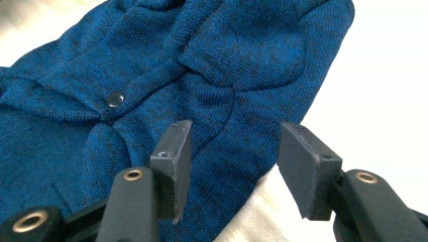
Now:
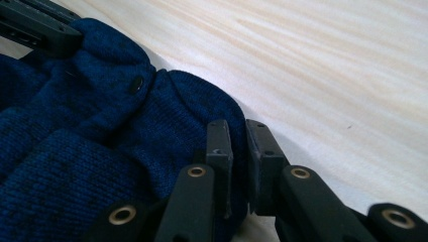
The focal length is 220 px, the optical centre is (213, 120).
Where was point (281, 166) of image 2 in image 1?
on the gripper
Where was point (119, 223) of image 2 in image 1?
on the gripper
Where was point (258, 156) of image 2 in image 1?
on the gripper
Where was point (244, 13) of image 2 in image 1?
out of view
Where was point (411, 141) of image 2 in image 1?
out of view
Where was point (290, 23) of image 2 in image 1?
out of view
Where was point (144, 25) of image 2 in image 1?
out of view
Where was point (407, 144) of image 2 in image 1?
out of view
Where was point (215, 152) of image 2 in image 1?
on the gripper
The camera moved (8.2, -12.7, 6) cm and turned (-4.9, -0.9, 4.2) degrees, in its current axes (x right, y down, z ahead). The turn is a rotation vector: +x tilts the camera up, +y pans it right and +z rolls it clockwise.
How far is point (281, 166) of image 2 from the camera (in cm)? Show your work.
In image 1: it moves with the camera, so can't triangulate
Estimated depth ≈ 7.2 cm
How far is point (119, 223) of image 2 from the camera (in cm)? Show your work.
In image 1: it moves with the camera, so can't triangulate
Estimated depth ≈ 5.2 cm
